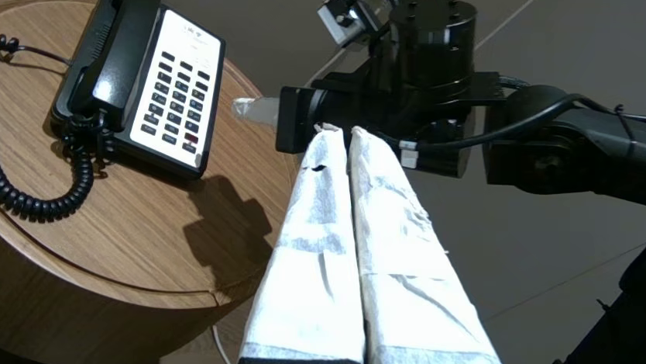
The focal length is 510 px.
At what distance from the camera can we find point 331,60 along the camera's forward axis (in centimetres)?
103.5

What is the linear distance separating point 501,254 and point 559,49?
17.24 inches

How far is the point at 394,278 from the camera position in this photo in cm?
8.5

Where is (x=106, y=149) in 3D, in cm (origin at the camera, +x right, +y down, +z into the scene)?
(-19.3, -2.9, 43.9)

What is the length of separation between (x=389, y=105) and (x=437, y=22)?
68mm

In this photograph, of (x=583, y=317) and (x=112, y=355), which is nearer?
(x=112, y=355)

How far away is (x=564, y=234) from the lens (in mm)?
934

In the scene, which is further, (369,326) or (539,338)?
(539,338)

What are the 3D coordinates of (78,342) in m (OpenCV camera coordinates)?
(-0.215, 0.142, 0.434)

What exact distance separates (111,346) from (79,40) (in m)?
0.321

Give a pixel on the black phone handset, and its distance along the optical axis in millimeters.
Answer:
(124, 50), 469 millimeters

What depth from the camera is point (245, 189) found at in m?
0.567

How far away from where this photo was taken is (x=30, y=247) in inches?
14.38

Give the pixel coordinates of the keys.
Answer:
[179,98]

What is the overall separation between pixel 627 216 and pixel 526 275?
8.01 inches

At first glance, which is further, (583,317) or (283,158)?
(583,317)

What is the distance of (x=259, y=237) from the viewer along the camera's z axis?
540 mm

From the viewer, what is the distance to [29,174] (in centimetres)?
40.1

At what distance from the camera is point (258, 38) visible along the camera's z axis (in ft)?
2.961
